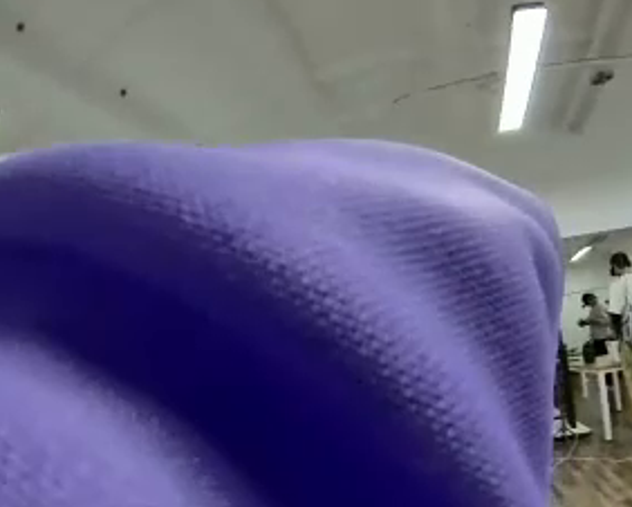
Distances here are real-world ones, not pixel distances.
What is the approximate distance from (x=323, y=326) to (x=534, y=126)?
4.37 metres

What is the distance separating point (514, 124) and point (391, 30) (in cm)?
124.2

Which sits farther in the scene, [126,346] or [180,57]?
[180,57]

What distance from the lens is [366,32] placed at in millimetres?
2605

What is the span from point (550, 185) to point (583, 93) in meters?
1.01

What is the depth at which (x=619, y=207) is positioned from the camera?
9.380 ft

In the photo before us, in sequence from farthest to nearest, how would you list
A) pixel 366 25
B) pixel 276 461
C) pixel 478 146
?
1. pixel 478 146
2. pixel 366 25
3. pixel 276 461

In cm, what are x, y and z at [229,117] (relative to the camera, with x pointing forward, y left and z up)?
(337.0, 86.8, 138.0)

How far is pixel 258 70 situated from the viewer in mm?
2896

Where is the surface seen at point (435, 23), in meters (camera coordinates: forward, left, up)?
(2.490, -0.930, 1.911)

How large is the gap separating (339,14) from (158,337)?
302.4 centimetres

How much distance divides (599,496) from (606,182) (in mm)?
3133

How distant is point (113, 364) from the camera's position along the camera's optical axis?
91mm

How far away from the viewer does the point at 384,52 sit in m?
2.81

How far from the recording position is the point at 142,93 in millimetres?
2823

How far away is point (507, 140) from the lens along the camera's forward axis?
3522 millimetres

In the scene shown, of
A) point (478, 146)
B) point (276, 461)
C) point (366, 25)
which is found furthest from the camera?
point (478, 146)

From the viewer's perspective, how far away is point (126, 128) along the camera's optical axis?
10.260 feet

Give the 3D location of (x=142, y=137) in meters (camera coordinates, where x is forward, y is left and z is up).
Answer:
(3.306, 1.769, 1.221)

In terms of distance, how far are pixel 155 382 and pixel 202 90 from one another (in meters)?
3.42

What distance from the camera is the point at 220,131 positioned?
3.54 m

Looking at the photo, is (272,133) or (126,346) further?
(272,133)

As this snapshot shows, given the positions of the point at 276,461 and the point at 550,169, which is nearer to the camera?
the point at 276,461
